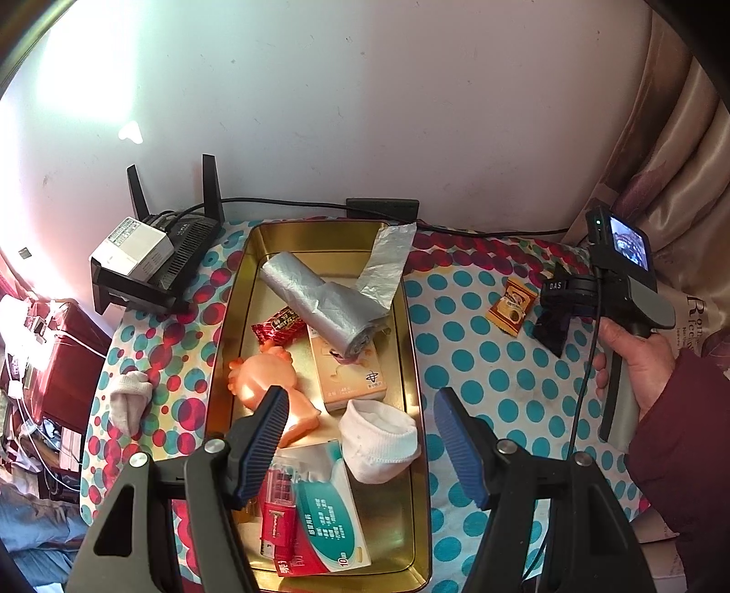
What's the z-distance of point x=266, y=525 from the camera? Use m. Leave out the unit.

0.152

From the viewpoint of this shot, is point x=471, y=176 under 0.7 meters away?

yes

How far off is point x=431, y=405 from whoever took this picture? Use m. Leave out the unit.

0.240

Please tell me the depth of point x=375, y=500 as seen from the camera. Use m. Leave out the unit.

0.192

